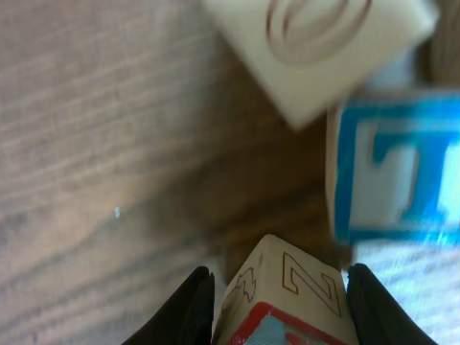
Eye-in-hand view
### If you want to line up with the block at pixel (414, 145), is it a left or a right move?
Right

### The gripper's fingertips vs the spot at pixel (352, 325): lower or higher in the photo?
Higher

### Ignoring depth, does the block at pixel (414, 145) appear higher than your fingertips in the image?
Yes

